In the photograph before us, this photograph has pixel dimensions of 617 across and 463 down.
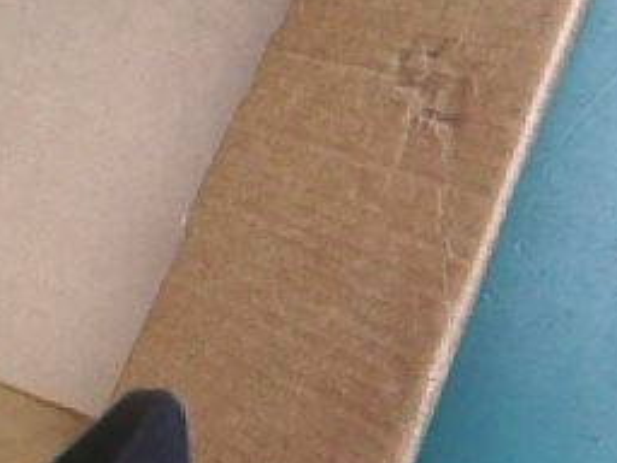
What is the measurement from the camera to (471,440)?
338 millimetres

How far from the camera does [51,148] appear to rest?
0.359 metres

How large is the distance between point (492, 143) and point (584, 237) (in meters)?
0.126

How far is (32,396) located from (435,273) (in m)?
0.168

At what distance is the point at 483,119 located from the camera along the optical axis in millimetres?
229

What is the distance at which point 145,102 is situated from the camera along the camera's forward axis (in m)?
0.357

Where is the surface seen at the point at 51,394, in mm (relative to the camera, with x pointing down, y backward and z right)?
(46, -351, -73)

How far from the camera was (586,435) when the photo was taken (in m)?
0.334

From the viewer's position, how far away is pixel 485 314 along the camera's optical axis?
34.1cm

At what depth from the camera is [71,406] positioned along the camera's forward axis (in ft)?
1.151

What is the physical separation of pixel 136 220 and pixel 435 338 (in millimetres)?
156

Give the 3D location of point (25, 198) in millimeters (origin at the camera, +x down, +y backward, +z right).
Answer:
(-10, -359, -83)

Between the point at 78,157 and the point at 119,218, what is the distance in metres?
0.022

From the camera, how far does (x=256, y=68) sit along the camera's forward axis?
35.3cm

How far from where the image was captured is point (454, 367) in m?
0.341

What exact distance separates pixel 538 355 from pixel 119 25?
0.158 metres

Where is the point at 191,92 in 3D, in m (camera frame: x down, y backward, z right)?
(-0.041, -0.355, -0.035)
